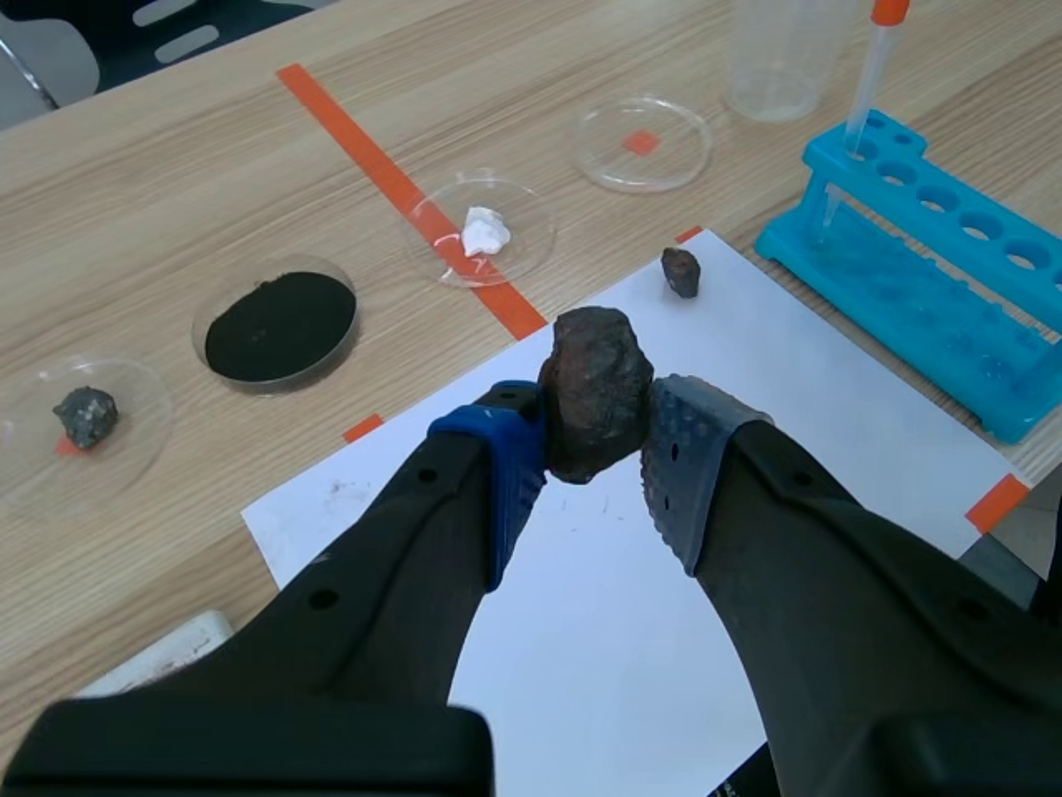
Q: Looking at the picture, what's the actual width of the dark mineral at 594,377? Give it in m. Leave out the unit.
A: 0.021
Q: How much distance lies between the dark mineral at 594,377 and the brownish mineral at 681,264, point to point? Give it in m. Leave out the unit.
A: 0.234
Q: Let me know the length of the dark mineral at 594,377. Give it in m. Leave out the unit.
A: 0.034
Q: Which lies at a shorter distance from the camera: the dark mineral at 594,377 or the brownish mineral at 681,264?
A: dark mineral
